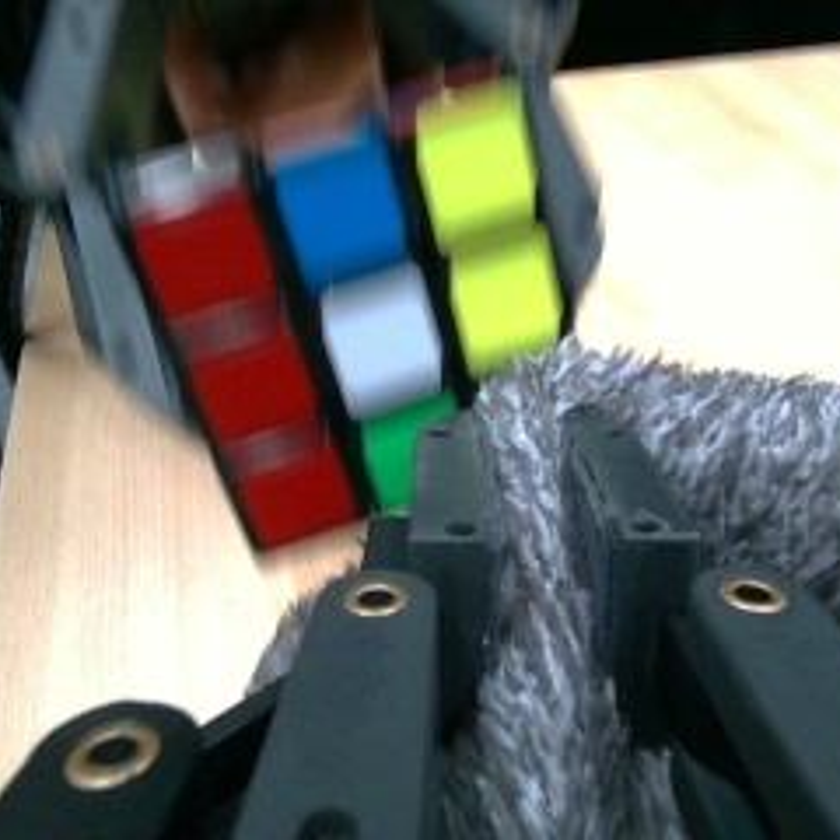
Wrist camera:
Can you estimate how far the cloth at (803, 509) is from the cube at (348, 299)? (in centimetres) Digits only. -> 6.6
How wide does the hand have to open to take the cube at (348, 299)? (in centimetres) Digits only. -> 1.6
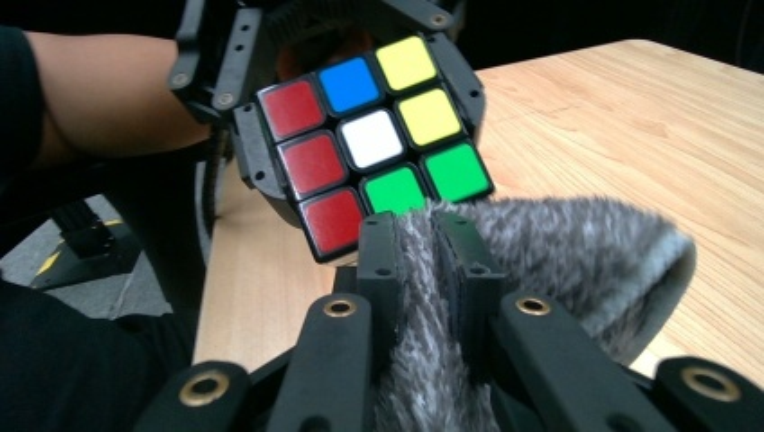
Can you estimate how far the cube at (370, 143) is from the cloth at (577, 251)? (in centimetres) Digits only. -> 6.9
